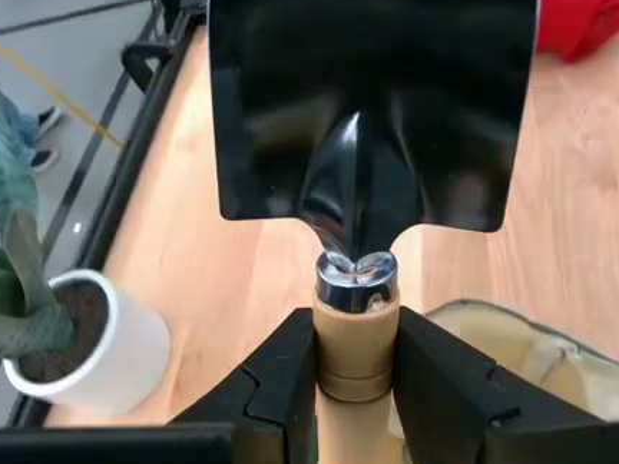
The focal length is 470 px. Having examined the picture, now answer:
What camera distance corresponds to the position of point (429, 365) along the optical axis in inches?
3.03

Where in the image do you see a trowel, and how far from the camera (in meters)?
(364, 109), 0.084 meters

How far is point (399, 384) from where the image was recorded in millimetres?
93

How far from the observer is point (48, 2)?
10.389 feet

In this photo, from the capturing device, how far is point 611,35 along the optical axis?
39.8 centimetres

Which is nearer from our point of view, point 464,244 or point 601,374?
point 601,374

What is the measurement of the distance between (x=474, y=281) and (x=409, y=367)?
0.27 meters

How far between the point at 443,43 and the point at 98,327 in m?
0.31

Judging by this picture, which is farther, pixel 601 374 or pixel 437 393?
pixel 601 374

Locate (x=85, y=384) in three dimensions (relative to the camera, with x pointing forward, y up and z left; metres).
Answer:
(0.306, -0.103, 0.151)

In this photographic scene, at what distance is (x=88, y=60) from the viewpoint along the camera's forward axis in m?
2.57

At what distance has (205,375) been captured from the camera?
35.4 centimetres

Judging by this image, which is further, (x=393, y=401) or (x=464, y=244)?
(x=464, y=244)

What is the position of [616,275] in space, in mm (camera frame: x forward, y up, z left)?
(309, -29, -205)

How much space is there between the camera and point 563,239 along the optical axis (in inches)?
13.08

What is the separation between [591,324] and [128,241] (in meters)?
0.40

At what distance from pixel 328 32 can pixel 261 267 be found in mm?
323

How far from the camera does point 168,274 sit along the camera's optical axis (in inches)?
16.47
